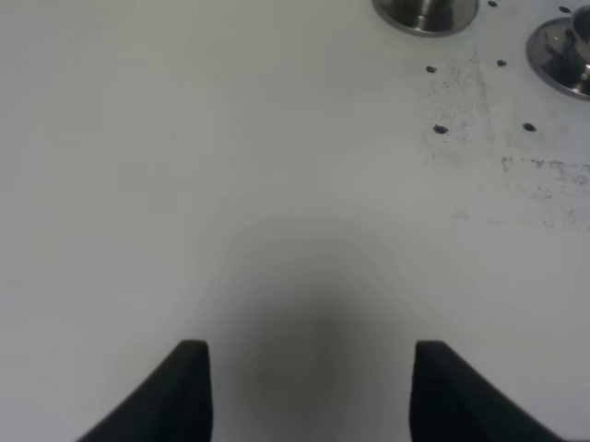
**Is the distance from the camera to the spot at column 517, row 22 smaller than the distance from the camera to the spot at column 287, row 255?**
No

**Depth of the spot at column 72, row 331 from the viewer? [centimetres] Reply in plain English.**
Approximately 31.0 centimetres.

**From where this photo was taken, how far away is the spot at column 127, row 193? [centimetres] Reply in plain English.**
36.5 centimetres.

**Check whether the distance from the camera to the spot at column 477, row 325 exceeds 16 centimetres.**
Yes

**what is distance of the spot at column 225, row 313 to the camera
[centimetres] Reply in plain English.**
I'd say 32.3 centimetres.

**Estimate how far from the lens the spot at column 285, row 378 is. [centimetres] Reply in plain English.**
That's 30.5 centimetres.

